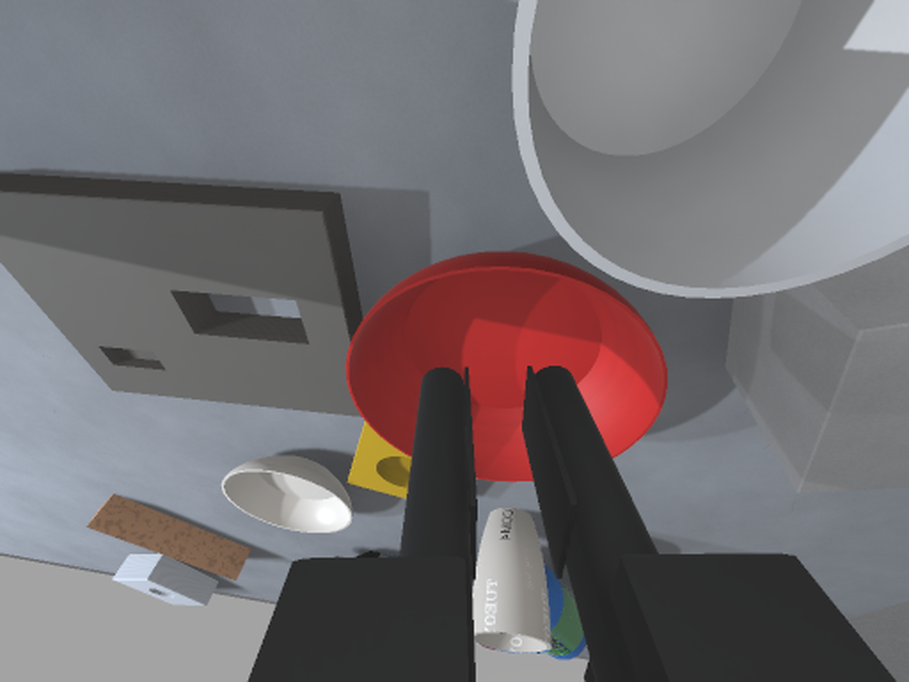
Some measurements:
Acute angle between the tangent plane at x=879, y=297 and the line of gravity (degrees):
0°
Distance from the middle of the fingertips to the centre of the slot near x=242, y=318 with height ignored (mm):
108 mm
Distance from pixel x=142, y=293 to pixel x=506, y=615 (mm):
245 mm
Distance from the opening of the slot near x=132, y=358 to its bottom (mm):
6 mm
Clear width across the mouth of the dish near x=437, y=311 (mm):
114 mm
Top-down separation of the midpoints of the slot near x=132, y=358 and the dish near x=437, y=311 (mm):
176 mm
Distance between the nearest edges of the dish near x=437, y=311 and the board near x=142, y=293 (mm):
9 mm
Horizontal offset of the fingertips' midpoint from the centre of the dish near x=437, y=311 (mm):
38 mm
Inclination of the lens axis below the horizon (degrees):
48°
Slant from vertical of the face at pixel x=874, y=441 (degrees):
90°
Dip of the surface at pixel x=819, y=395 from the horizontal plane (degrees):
90°
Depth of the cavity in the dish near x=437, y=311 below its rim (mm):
31 mm
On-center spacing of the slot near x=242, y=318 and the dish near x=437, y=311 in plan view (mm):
109 mm
